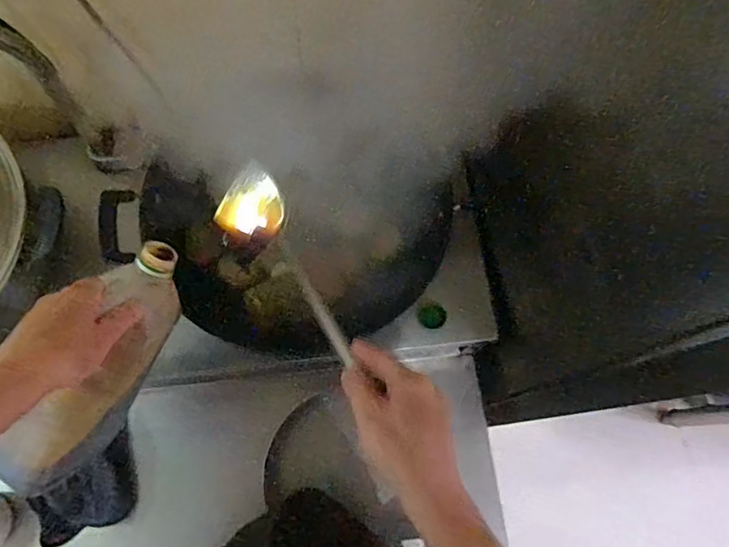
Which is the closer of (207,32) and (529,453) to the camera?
(207,32)

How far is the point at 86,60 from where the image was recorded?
2.089 feet

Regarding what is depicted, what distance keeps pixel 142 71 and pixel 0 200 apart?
0.820ft

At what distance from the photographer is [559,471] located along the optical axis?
153.4cm

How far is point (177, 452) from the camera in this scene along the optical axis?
774 millimetres

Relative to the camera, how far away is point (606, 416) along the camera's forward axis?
143.5cm

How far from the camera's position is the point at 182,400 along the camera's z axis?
78.2 cm

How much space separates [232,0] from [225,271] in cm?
34.3

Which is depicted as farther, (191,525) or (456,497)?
(191,525)

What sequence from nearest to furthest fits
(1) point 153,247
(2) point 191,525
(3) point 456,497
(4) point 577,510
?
(3) point 456,497 → (1) point 153,247 → (2) point 191,525 → (4) point 577,510

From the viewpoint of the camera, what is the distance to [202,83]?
71.4 cm

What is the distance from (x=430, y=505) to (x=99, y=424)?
33.7 cm

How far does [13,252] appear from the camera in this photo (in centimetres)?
59.7

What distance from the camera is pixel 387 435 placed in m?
0.391

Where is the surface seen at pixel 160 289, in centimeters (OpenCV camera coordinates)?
(-19.7, 1.5, 50.4)

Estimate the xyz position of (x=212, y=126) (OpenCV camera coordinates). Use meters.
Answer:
(-0.211, -0.204, 0.728)

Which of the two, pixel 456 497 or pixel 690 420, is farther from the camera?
pixel 690 420

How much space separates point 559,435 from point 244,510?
1.072 metres

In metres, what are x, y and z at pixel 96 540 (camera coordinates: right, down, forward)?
(-0.376, 0.375, 0.730)

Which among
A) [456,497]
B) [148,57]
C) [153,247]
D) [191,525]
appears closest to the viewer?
[456,497]

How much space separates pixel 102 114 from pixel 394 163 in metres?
0.395

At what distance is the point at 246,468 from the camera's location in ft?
2.526

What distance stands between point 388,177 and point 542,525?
127.1 cm
